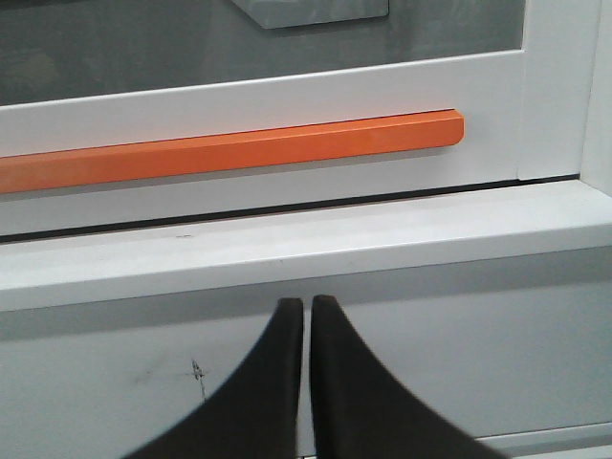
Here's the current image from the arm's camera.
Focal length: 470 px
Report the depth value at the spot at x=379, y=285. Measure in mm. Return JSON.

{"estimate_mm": 363}

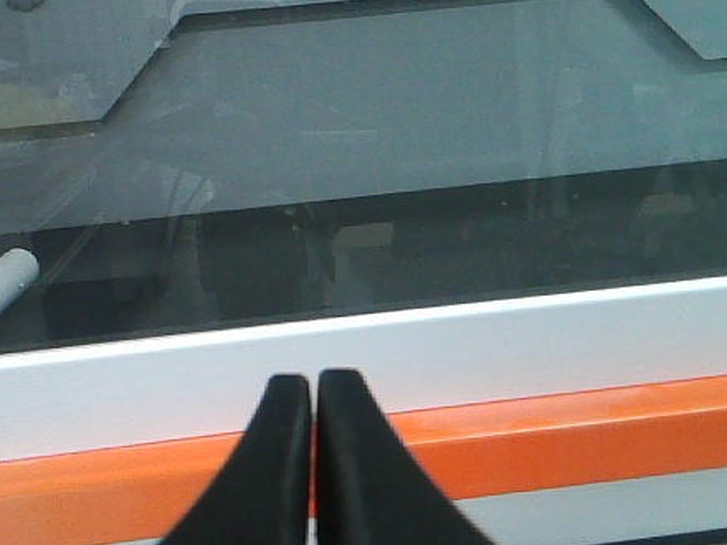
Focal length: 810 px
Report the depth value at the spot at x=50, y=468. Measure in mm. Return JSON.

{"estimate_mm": 273}

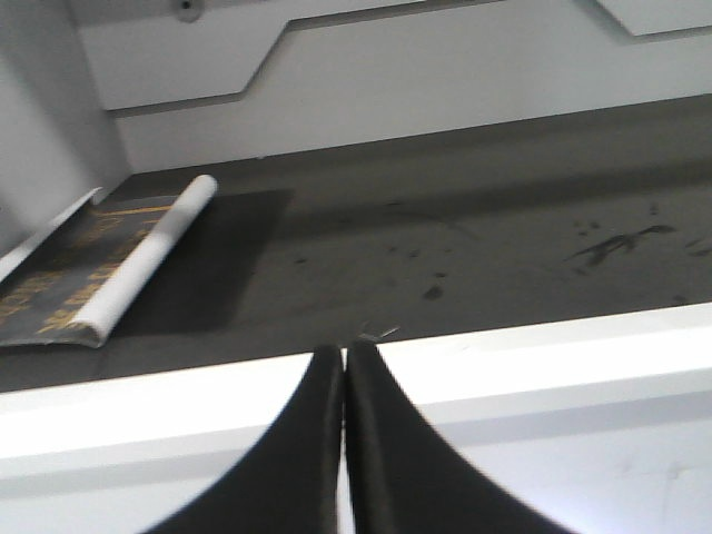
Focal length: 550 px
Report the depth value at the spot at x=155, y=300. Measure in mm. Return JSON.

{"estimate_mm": 559}

